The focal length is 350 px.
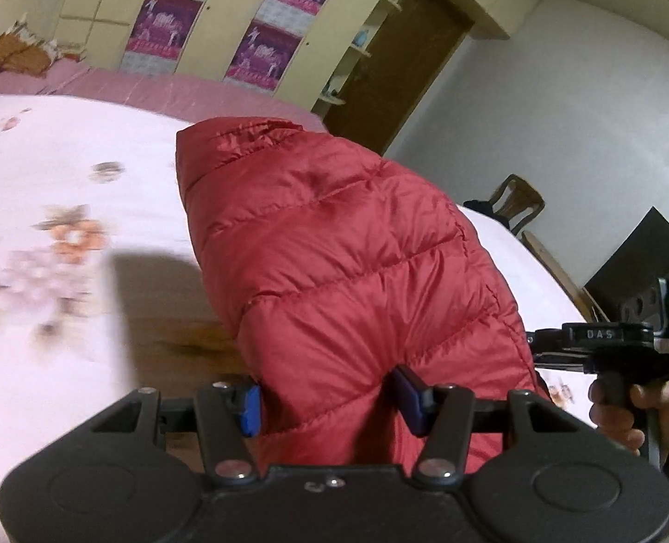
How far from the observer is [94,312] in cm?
18.5

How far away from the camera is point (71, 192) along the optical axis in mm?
241

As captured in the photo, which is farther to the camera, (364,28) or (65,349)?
(364,28)

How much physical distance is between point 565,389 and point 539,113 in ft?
7.39

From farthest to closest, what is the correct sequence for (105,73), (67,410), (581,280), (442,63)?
1. (442,63)
2. (581,280)
3. (105,73)
4. (67,410)

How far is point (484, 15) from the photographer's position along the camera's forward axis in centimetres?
199.9

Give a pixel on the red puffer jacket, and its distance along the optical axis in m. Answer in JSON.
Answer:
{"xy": [345, 271], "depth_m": 0.138}

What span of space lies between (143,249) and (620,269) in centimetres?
201.2

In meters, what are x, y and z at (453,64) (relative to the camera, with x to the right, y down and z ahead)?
(1.068, -1.892, 2.611)

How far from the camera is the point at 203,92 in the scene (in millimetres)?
1347

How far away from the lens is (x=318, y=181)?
0.15 meters

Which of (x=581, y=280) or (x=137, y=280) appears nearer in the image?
(x=137, y=280)

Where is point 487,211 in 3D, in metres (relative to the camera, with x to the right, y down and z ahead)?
(1.019, -0.410, 2.133)

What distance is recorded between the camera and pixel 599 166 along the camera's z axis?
158.9cm

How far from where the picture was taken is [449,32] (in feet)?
7.74

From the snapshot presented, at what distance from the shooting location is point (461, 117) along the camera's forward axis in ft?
8.37

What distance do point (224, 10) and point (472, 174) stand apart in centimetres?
209.0

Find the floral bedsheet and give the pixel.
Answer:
(44, 169)

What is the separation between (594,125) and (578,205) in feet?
1.85
